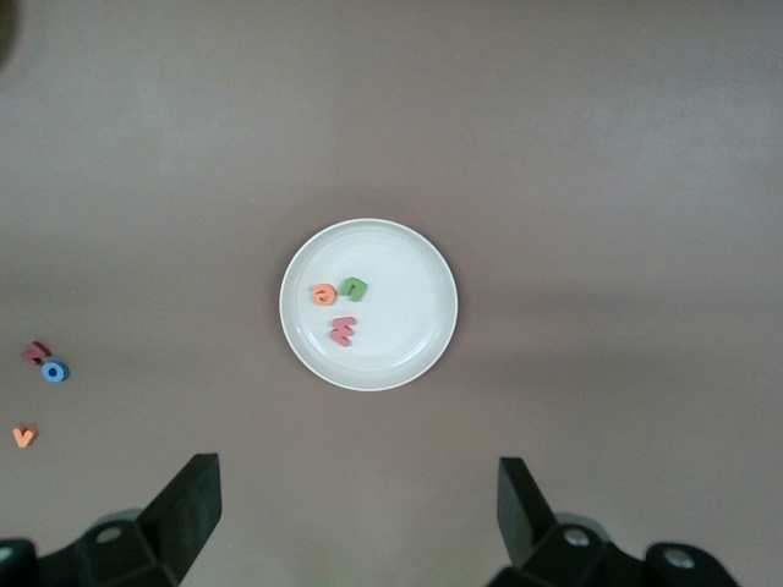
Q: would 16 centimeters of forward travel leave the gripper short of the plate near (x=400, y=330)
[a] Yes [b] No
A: a
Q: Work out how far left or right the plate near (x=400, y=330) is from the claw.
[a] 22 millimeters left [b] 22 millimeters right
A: b
